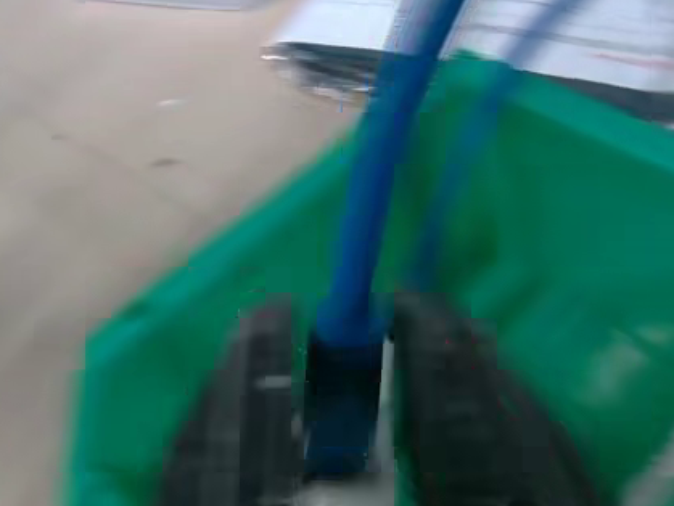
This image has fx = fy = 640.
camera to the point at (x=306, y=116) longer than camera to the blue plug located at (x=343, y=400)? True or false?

true

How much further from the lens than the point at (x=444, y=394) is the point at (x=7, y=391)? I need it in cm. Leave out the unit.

17.9

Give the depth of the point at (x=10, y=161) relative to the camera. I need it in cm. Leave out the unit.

36.0

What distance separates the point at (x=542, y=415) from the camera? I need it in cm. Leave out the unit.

7.4

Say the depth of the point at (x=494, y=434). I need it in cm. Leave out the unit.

6.9

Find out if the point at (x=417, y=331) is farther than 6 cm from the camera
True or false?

true

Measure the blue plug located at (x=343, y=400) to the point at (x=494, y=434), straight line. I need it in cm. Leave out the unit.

2.5

